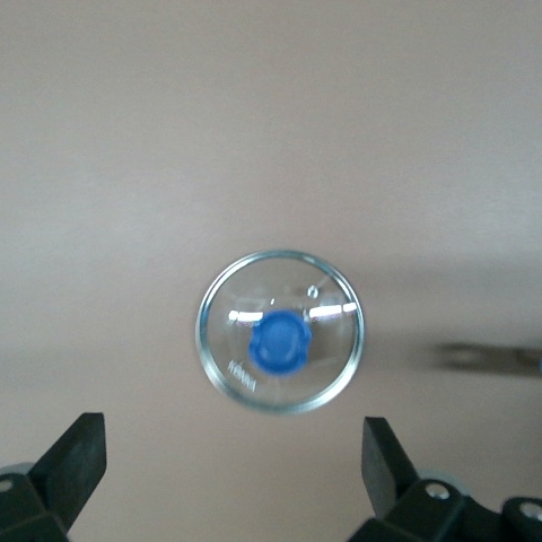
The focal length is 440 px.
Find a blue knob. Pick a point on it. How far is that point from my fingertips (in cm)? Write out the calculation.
Where the fingertips would meet: pixel (234, 441), depth ≈ 16.4 cm
Blue knob: pixel (282, 333), depth ≈ 39.9 cm
Forward = object depth - fingertip depth = 39.9 - 16.4 = 23.5 cm
Right of the fingertips ≈ 2.9 cm
Down from the fingertips ≈ -1.0 cm
Distance = √(forward² + right² + down²) = √(23.5² + 2.9² + (-1.0)²) = 23.7 cm
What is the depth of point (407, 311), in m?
0.46
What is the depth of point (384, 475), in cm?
12.4
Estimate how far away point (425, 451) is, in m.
0.46
